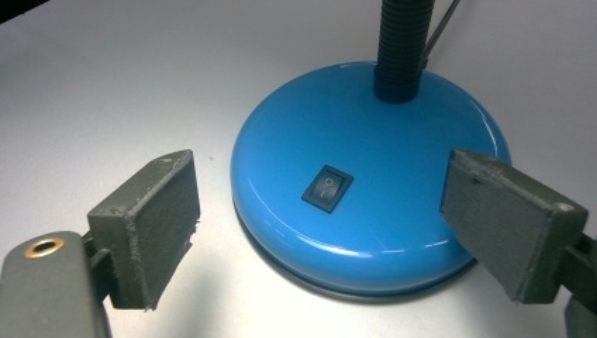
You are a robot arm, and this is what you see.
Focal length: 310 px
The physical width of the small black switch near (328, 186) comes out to 14 mm.
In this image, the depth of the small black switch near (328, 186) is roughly 136 mm.
